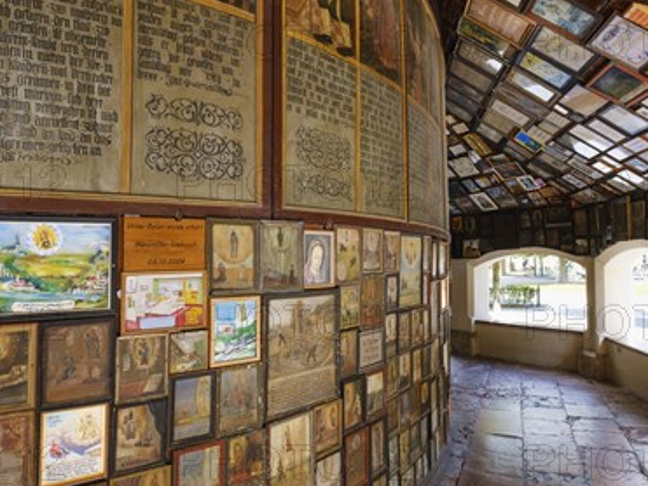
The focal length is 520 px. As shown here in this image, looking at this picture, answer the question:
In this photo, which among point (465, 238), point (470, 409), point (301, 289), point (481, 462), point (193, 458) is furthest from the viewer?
point (465, 238)

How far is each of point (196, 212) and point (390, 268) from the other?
185cm

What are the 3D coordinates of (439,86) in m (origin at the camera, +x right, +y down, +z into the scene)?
(1.27, -1.73, 5.65)

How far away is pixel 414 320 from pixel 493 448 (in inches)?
109

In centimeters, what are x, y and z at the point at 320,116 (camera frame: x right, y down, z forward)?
(-2, -84, 344)

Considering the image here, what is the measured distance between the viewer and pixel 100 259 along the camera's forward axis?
2.56 m

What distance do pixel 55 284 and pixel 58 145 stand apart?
63cm

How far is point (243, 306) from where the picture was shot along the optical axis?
9.95 feet

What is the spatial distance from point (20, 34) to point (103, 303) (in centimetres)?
126

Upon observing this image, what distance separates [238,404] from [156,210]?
1.19 meters

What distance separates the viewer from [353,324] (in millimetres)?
3741

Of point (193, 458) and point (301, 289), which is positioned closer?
point (193, 458)

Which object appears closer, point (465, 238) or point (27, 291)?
point (27, 291)

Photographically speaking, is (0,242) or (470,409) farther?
(470,409)

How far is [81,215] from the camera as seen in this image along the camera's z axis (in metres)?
2.51

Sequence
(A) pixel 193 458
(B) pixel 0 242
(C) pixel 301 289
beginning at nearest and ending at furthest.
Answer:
1. (B) pixel 0 242
2. (A) pixel 193 458
3. (C) pixel 301 289

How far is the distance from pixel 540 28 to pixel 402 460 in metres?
4.17

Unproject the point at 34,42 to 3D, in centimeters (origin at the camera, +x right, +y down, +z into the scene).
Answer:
(-129, -89, 236)

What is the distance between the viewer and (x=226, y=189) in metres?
2.95

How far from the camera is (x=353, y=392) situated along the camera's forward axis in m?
3.73

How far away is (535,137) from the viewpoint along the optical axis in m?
7.81

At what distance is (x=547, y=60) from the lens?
5.35 m

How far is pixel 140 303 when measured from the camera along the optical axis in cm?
266
